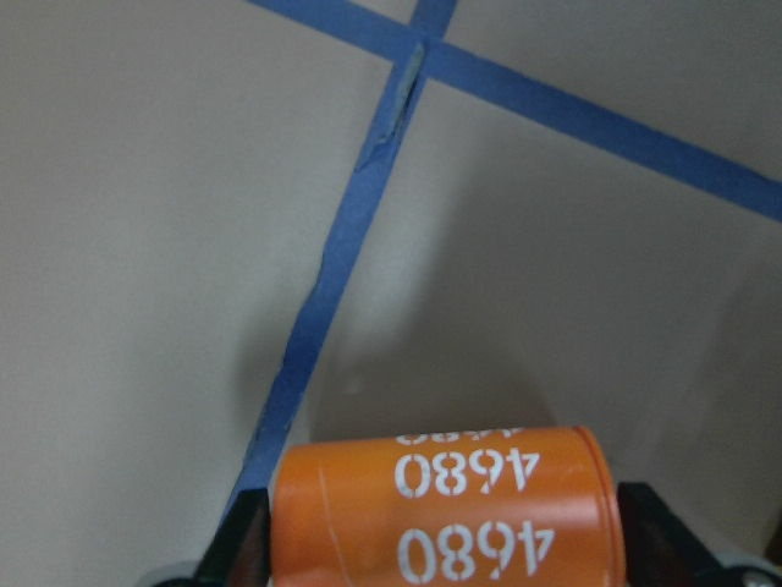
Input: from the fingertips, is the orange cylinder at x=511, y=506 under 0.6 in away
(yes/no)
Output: no
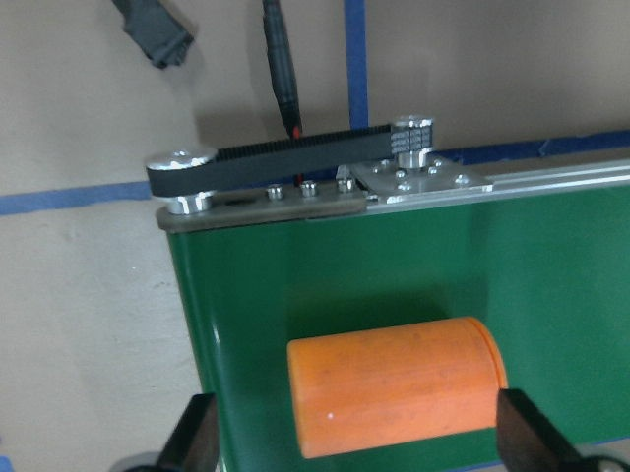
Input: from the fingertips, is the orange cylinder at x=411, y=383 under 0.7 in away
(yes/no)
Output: no
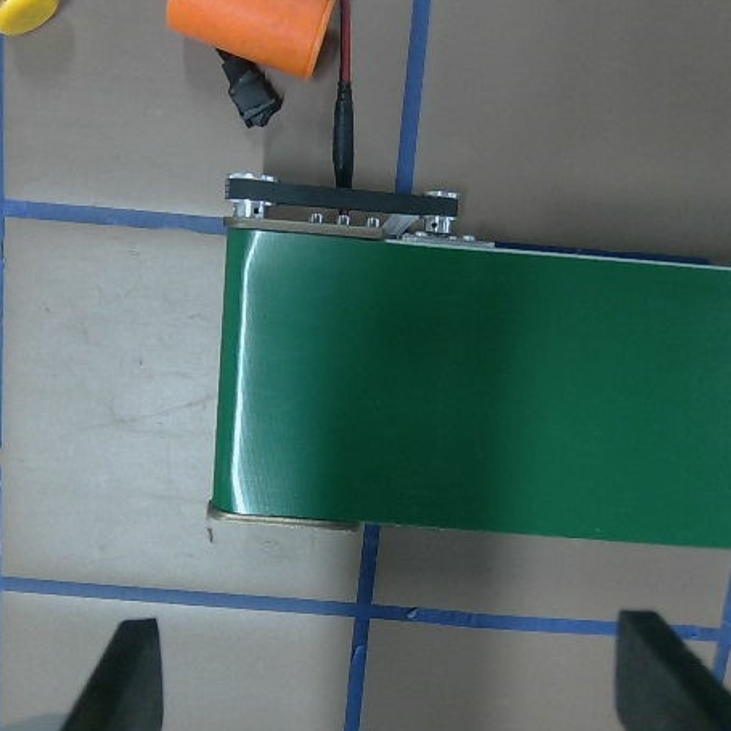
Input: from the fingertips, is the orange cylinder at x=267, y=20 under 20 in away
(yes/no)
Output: yes
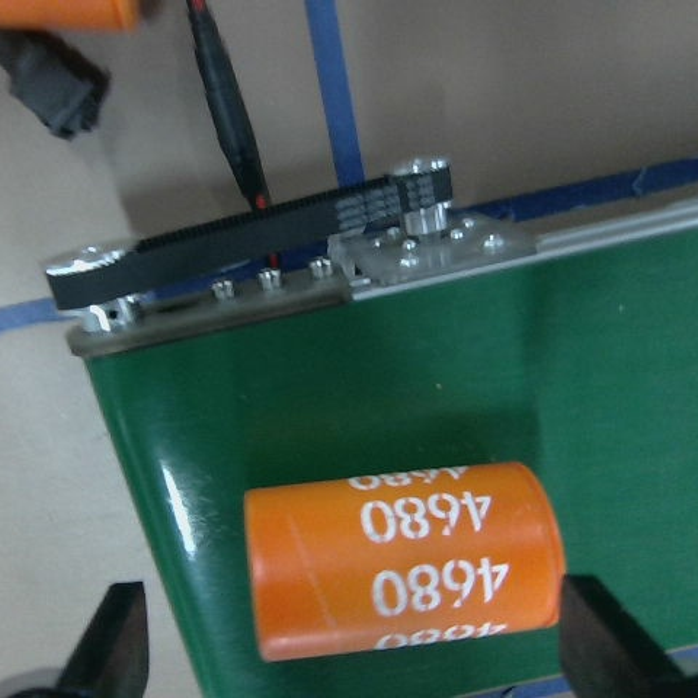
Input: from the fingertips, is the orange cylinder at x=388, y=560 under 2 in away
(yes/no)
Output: yes
